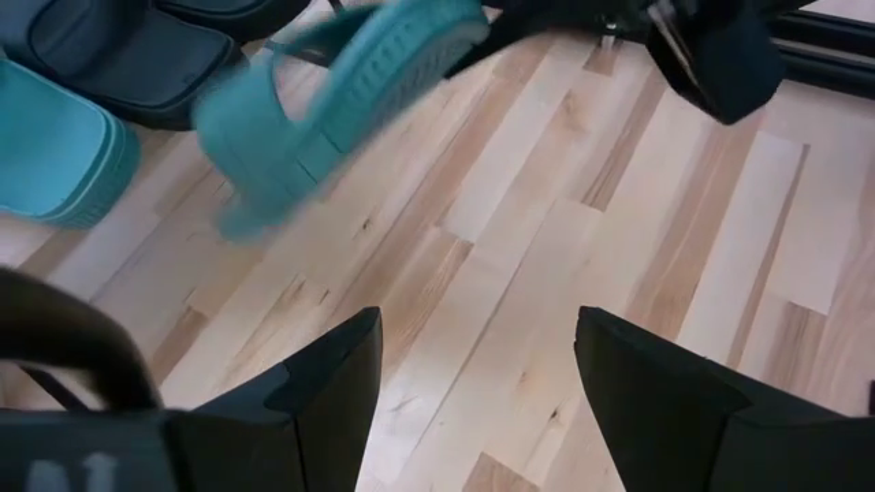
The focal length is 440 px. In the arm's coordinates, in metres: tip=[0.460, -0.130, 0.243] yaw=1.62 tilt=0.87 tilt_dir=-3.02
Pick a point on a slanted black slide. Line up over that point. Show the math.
Slanted black slide: at (114, 48)
Spot straight below the gripper: (486, 441)
Gap right in the picture ≈ -0.256 m
Gap up in the picture ≈ 0.249 m
Picture right, in the arm's axes = (cos(yaw), sin(yaw)) = (cos(1.62), sin(1.62)) = (-0.049, 0.999)
Picture up, in the arm's axes = (-sin(yaw), cos(yaw)) = (-0.999, -0.049)
Move = gap right × picture right + gap up × picture up = -0.256 × (-0.049, 0.999) + 0.249 × (-0.999, -0.049) = (-0.236, -0.268) m
New position = tip + move = (0.460, -0.130) + (-0.236, -0.268) = (0.224, -0.398) m
Distance to move = √((-0.236)² + (-0.268)²) = 0.357 m
Lined up before moving (within 0.02 m)? 0.357 ≥ 0.02, so no
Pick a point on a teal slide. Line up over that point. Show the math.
Teal slide: at (69, 148)
Spot straight below the gripper: (486, 441)
Gap right in the picture ≈ -0.244 m
Gap up in the picture ≈ 0.148 m
Picture right, in the arm's axes = (cos(yaw), sin(yaw)) = (cos(1.62), sin(1.62)) = (-0.049, 0.999)
Picture up, in the arm's axes = (-sin(yaw), cos(yaw)) = (-0.999, -0.049)
Move = gap right × picture right + gap up × picture up = -0.244 × (-0.049, 0.999) + 0.148 × (-0.999, -0.049) = (-0.136, -0.251) m
New position = tip + move = (0.460, -0.130) + (-0.136, -0.251) = (0.324, -0.381) m
Distance to move = √((-0.136)² + (-0.251)²) = 0.285 m
Lined up before moving (within 0.02 m)? 0.285 ≥ 0.02, so no
